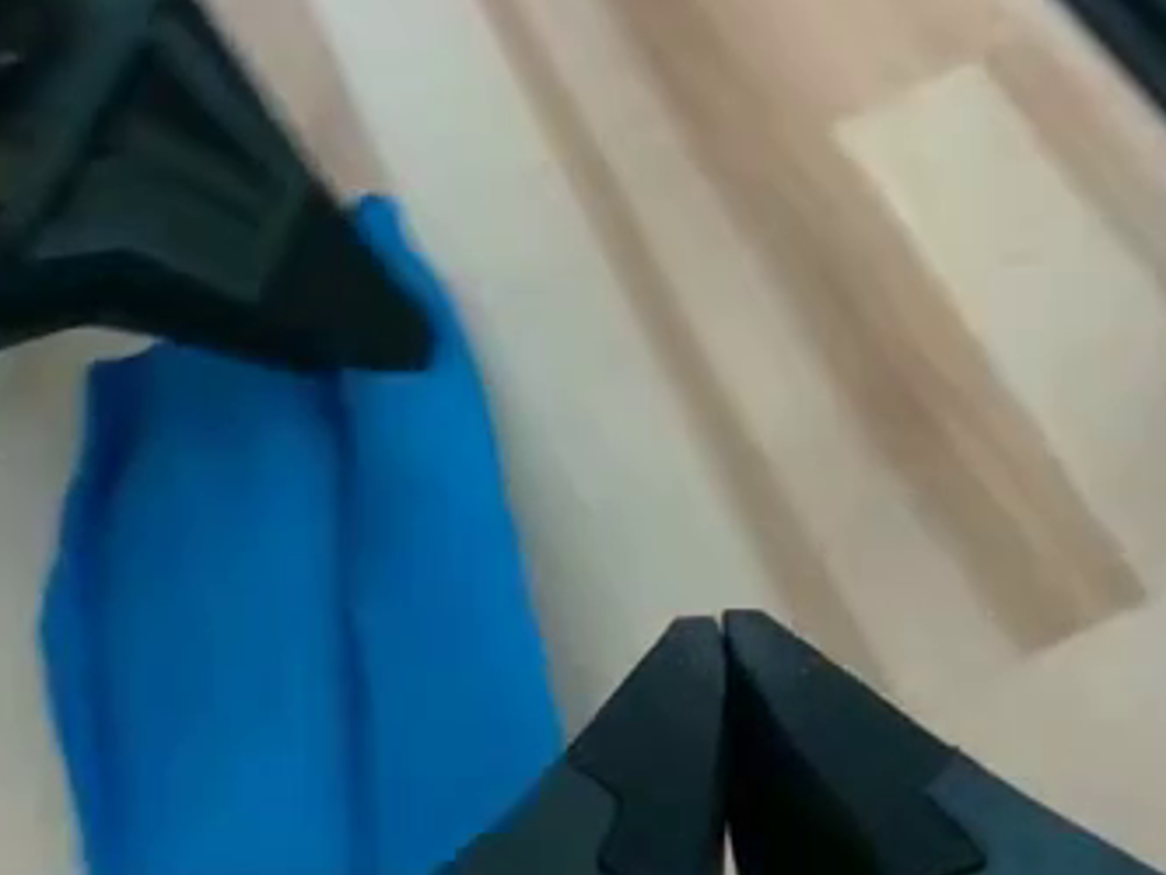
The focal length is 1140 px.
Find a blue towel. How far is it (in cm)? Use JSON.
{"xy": [302, 705], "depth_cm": 20.1}
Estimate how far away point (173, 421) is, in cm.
23.0
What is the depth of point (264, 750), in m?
0.200
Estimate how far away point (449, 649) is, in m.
0.200
